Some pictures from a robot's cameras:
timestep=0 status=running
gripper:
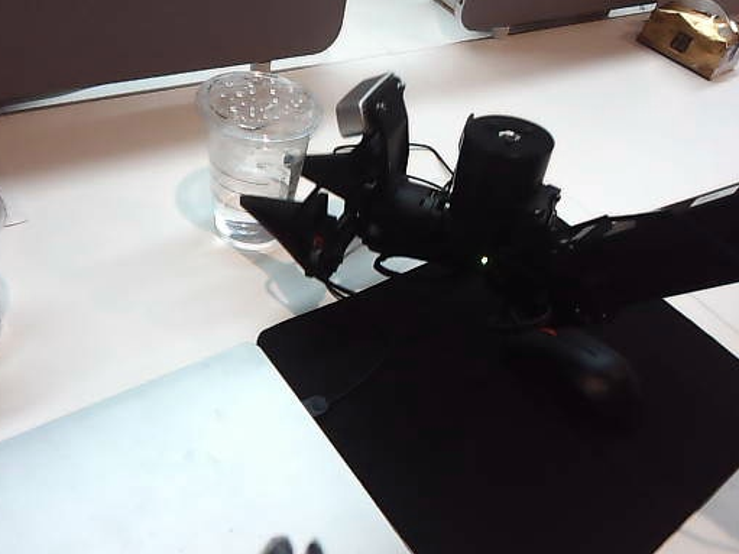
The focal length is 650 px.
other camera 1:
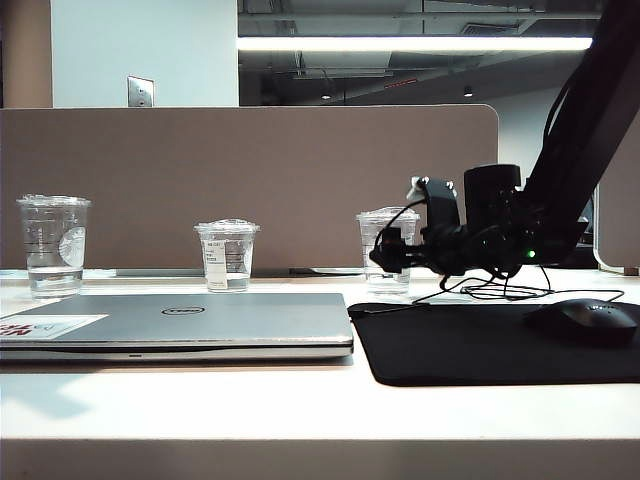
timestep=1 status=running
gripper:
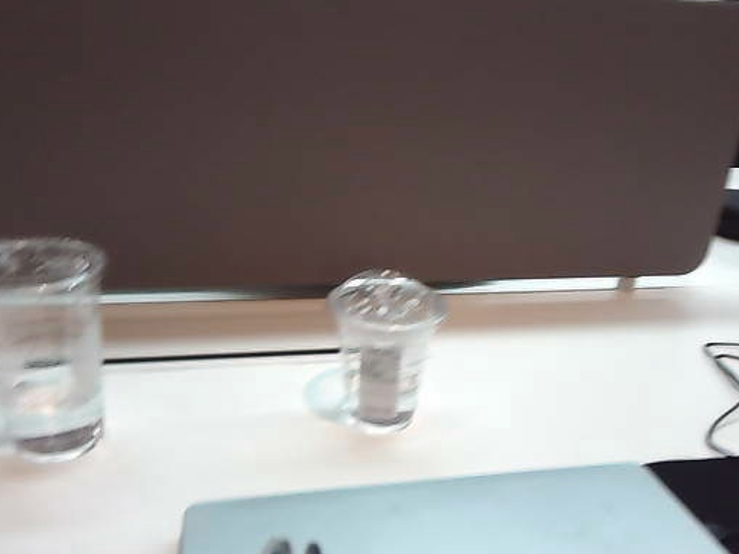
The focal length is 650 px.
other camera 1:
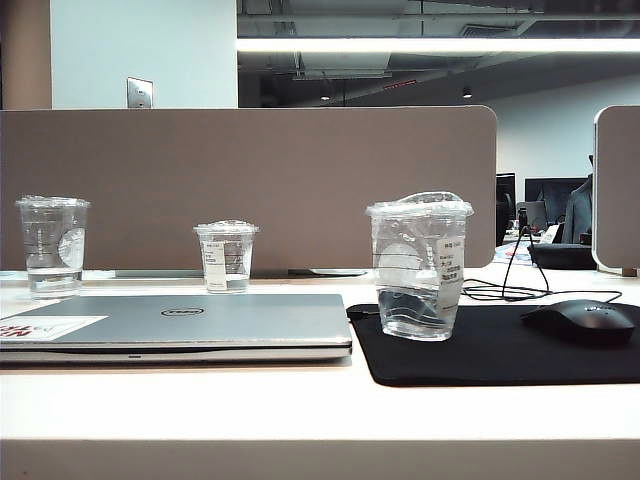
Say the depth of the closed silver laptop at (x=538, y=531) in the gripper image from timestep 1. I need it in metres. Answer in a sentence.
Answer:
It's 0.409 m away.
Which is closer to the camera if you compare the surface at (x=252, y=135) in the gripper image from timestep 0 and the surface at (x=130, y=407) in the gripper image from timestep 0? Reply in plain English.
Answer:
The surface at (x=130, y=407) in the gripper image from timestep 0, I think.
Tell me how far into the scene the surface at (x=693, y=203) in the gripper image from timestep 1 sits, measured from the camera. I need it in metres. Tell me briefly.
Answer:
0.812 m or so.
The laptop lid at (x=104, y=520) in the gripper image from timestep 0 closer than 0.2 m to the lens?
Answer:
no
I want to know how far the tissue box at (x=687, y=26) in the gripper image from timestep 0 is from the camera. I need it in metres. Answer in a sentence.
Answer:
Its depth is about 1.021 m.
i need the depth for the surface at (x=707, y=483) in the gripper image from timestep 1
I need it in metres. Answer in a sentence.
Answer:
I'd estimate 0.488 m.
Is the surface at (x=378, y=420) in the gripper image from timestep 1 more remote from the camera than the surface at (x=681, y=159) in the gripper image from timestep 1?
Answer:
no
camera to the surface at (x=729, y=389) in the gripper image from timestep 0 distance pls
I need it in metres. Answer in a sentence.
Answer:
Its depth is about 0.558 m.
